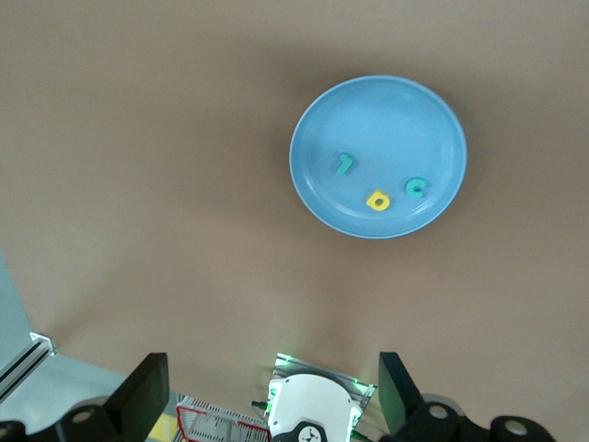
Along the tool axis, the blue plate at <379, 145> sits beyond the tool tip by 265 mm.
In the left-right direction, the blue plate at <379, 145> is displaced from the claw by 106 mm to the right.
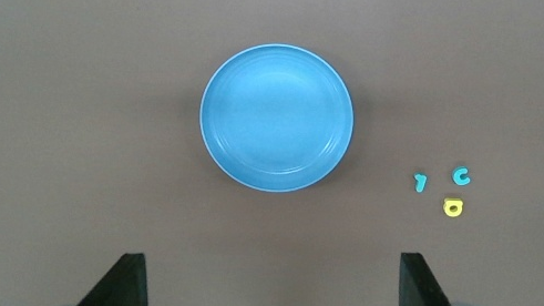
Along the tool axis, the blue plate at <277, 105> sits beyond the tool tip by 412 mm.
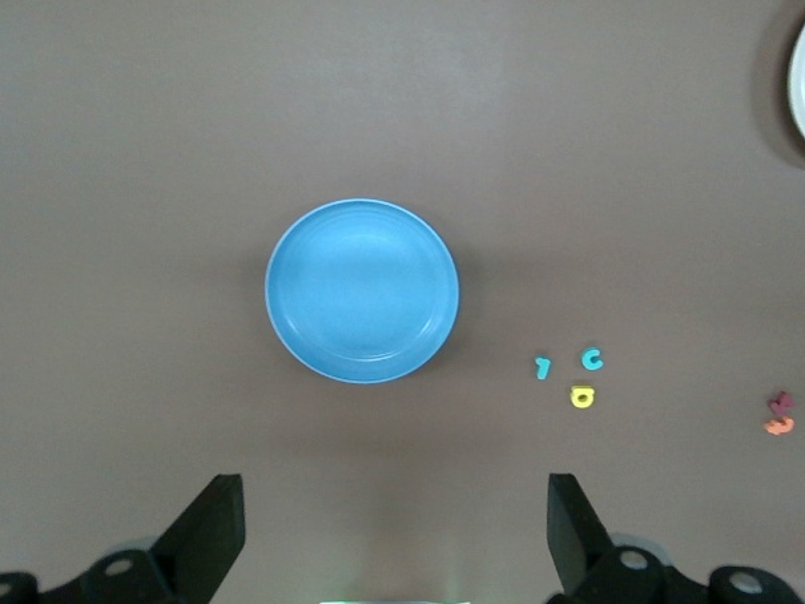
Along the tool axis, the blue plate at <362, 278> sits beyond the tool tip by 390 mm.
